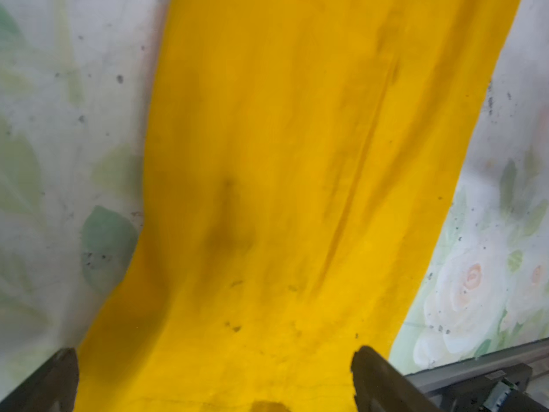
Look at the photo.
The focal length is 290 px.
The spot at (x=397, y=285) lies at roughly 8.2 in from the camera.
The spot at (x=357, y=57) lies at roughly 5.7 in from the camera.
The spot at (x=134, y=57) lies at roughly 3.7 in from the camera.
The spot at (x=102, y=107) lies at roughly 3.6 in from the camera.
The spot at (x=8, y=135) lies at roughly 3.0 in from the camera.
